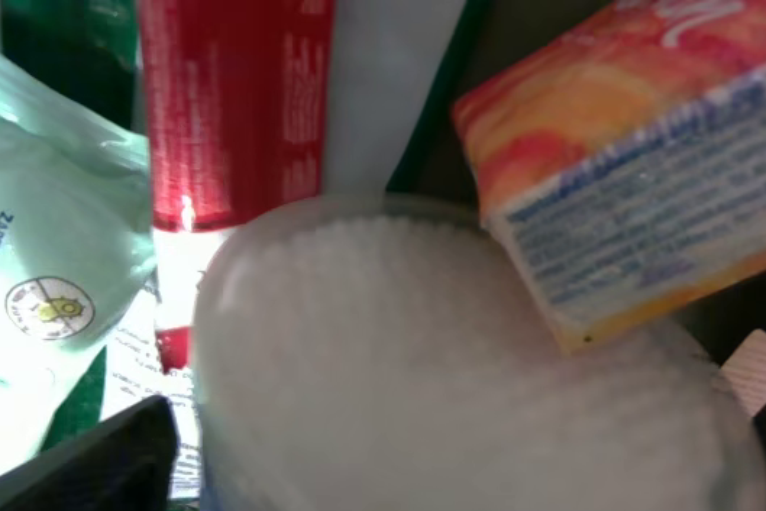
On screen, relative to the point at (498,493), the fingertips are higher.
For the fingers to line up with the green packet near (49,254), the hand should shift 5.9 centimetres to the left.
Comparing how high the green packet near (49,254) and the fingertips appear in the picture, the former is higher.
